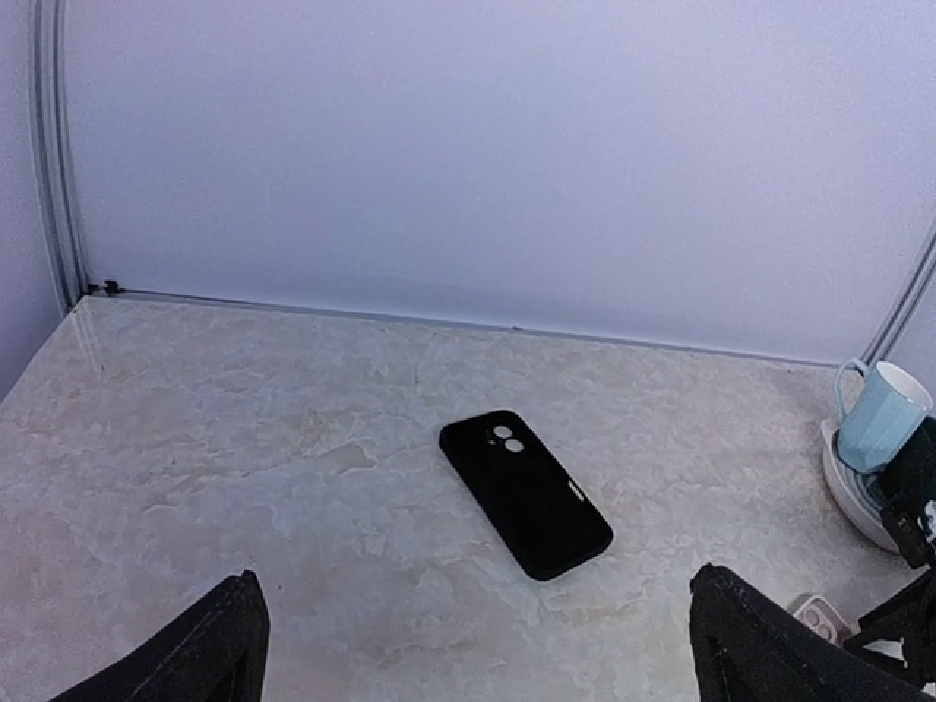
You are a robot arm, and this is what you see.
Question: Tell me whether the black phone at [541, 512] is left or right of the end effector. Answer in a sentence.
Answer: Relative to my fingers, the black phone at [541, 512] is on my right.

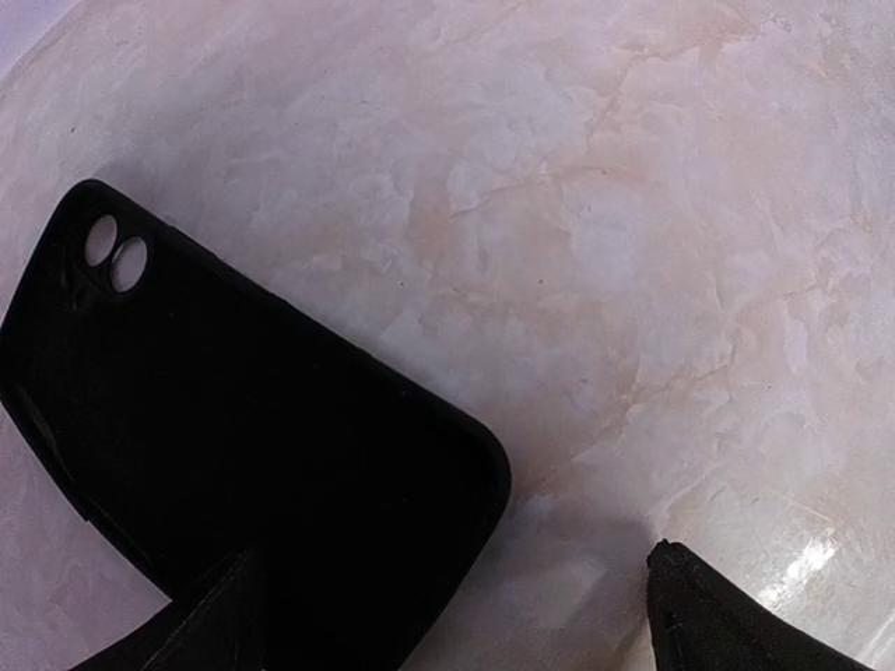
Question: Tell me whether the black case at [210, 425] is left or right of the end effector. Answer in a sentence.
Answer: Relative to my fingers, the black case at [210, 425] is on my left.

